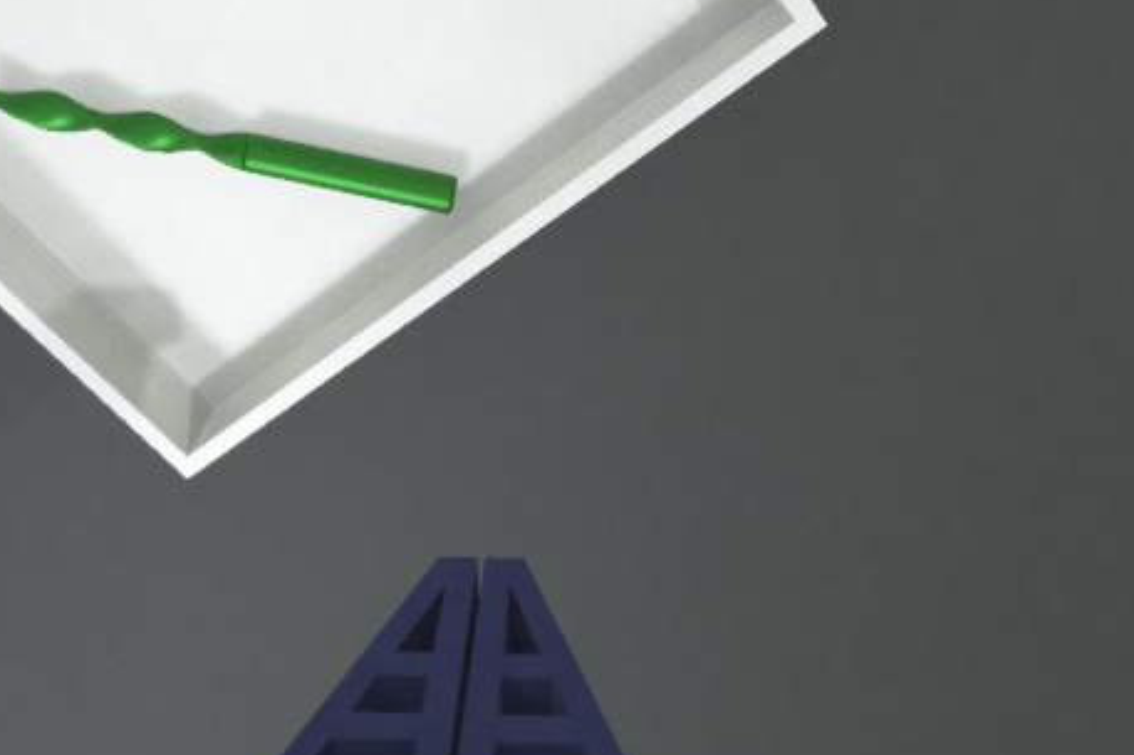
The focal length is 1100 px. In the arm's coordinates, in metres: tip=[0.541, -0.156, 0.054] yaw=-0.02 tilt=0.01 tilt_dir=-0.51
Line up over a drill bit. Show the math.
Drill bit: pixel (236, 149)
Going straight down, the gripper lands at: (515, 252)
Gap right in the picture: about -0.049 m
Gap up in the picture: about 0.024 m
Picture right, in the arm's axes = (cos(yaw), sin(yaw)) = (cos(-0.02), sin(-0.02)) = (1.000, -0.020)
Picture up, in the arm's axes = (-sin(yaw), cos(yaw)) = (0.020, 1.000)
Move = gap right * picture right + gap up * picture up = -0.049 * (1.000, -0.020) + 0.024 * (0.020, 1.000) = (-0.049, 0.025) m
Target = tip + move = (0.541, -0.156) + (-0.049, 0.025) = (0.492, -0.131) m
Distance to move = sqrt((-0.049)^2 + 0.025^2) = 0.055 m
Lined up before the move (within 0.02 m)? 0.055 >= 0.02, so no
